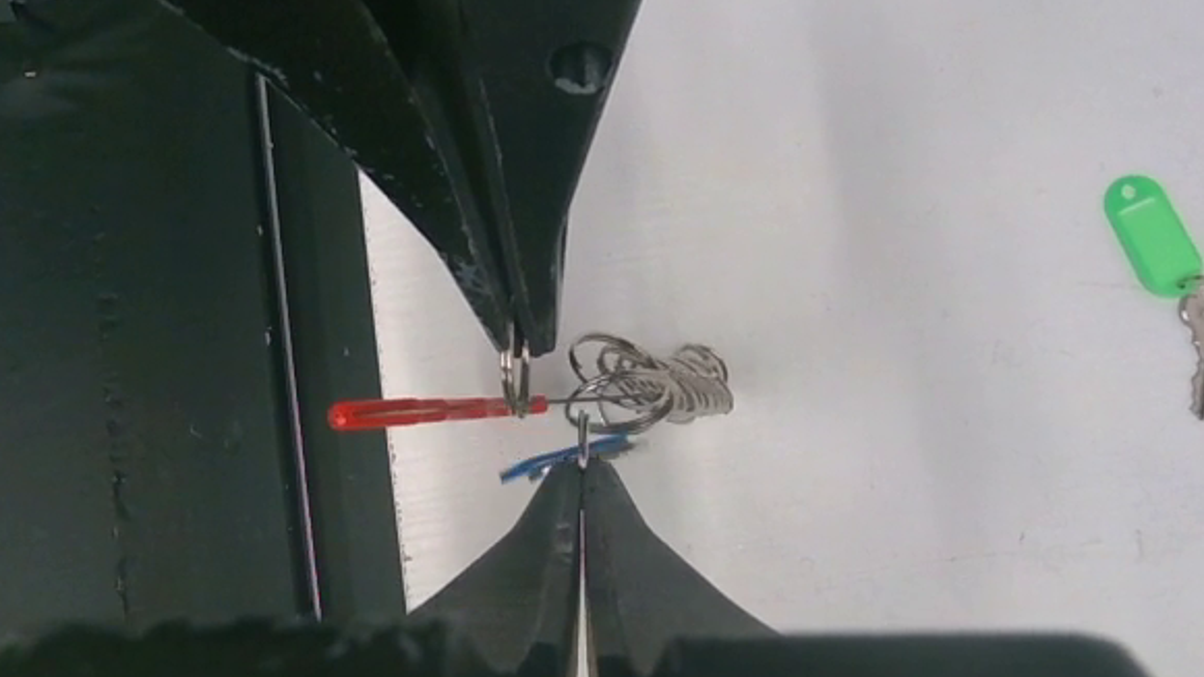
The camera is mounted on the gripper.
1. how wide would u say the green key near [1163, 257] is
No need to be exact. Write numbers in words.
Twenty-two millimetres.
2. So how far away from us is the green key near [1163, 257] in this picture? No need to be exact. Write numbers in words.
Two hundred ninety-four millimetres.
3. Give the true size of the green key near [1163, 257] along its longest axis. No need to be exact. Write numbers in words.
Forty-eight millimetres.
